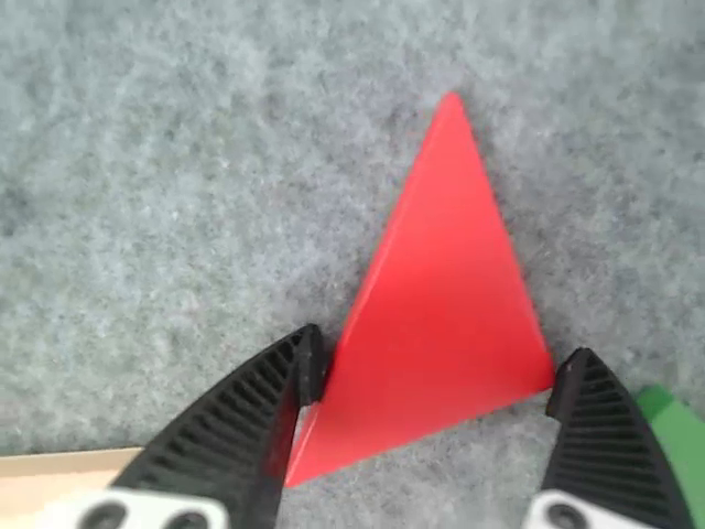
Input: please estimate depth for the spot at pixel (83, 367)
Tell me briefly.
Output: Roughly 12.1cm.
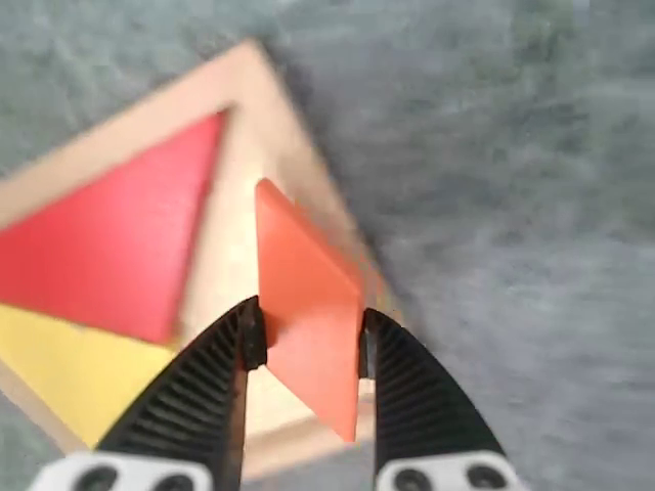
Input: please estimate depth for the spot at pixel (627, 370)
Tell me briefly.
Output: Roughly 14.8cm.
